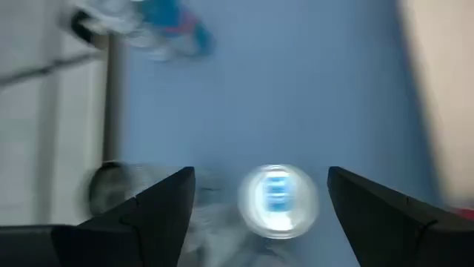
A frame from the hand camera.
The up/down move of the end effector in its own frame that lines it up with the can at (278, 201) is 1.8 in down.
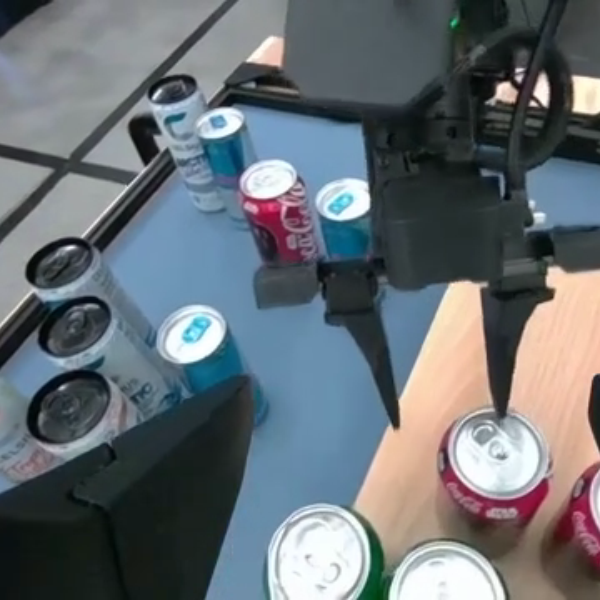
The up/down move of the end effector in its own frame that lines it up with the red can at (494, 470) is 5.0 in down.
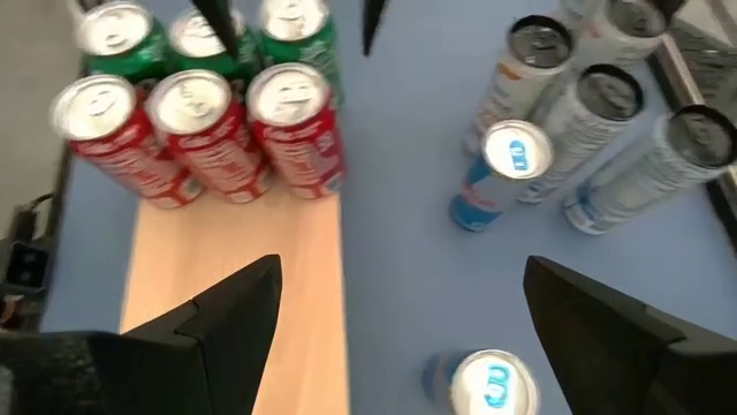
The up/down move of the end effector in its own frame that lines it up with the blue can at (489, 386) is 5.1 in down.
